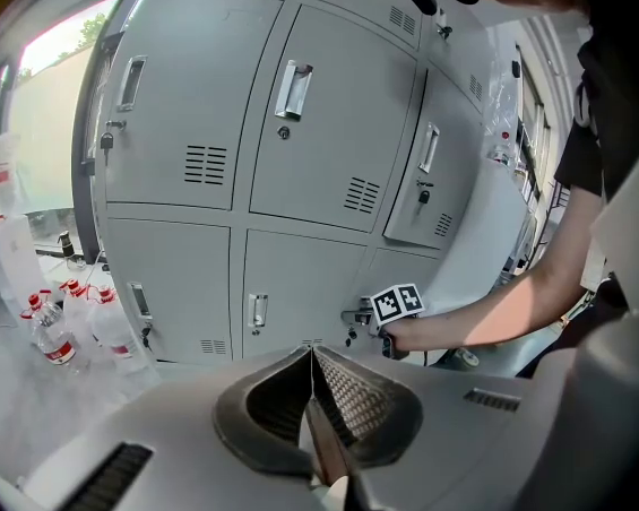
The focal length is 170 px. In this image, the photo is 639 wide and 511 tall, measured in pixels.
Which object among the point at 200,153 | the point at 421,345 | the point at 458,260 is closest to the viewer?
the point at 200,153

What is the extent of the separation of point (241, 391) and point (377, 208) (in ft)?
1.227

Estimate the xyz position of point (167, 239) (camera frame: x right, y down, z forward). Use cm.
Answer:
(-27.8, -3.4, 24.8)

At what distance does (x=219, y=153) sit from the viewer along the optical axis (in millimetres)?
226

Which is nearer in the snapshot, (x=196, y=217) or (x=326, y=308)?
(x=196, y=217)

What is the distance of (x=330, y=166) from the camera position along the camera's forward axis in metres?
0.290

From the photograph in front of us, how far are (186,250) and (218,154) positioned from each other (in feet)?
0.603

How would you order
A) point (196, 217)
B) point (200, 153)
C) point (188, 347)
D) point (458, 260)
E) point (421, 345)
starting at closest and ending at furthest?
point (200, 153), point (196, 217), point (421, 345), point (188, 347), point (458, 260)

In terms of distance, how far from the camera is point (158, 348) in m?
0.333

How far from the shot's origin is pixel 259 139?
0.237 meters

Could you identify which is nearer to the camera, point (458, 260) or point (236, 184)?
point (236, 184)

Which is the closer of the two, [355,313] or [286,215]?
[286,215]

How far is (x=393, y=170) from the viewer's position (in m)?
0.326

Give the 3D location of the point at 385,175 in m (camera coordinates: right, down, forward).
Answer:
(0.135, -0.164, 0.328)

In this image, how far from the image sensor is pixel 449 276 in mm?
520

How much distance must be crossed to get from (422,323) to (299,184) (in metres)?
0.355

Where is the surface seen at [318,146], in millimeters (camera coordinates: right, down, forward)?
(0, -188, 269)

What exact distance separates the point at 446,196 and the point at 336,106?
1.147 ft

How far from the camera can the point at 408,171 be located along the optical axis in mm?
330

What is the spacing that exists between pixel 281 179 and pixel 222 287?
0.249 meters

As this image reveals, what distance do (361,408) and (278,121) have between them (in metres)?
0.343

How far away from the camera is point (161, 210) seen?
0.225 metres

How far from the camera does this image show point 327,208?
32.3cm
